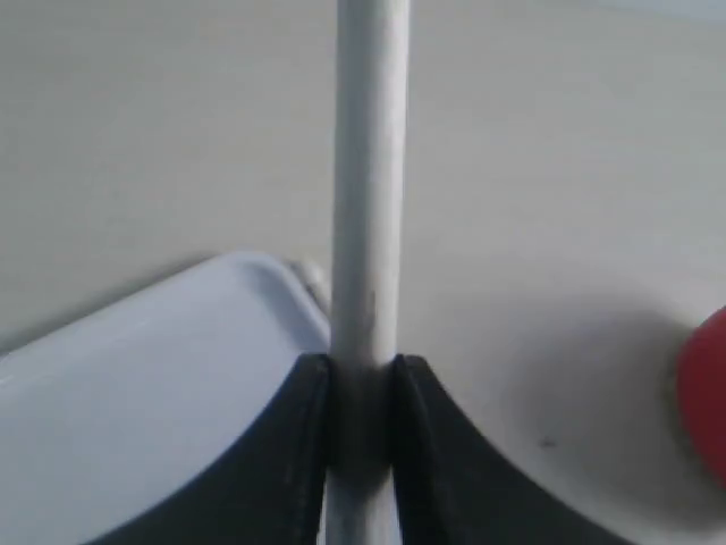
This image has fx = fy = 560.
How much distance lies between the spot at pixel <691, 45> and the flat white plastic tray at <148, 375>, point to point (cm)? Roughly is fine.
53 cm.
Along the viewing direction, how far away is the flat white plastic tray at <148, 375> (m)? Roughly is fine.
0.28 m.
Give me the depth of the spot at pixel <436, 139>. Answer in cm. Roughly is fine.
39 cm.
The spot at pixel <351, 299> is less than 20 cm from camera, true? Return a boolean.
True
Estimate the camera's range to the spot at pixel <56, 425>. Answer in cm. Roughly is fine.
26 cm.
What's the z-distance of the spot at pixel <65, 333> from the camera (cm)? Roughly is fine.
27 cm.
